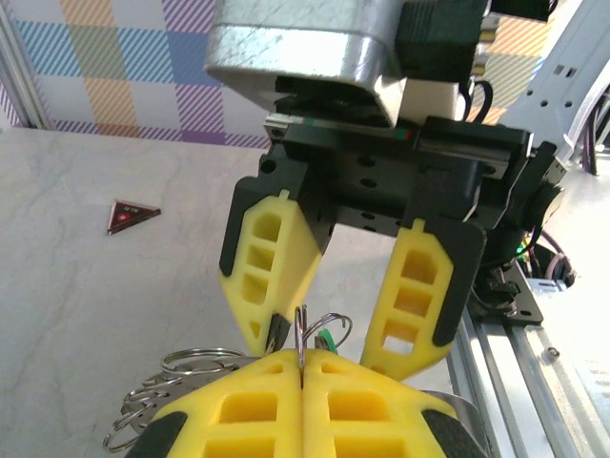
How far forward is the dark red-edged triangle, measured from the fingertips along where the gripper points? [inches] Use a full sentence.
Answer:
In the pointing direction, the distance still to close between the jaws and the dark red-edged triangle is 14.5 inches.
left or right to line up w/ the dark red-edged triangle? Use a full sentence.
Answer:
To center on the dark red-edged triangle, the arm must translate left.
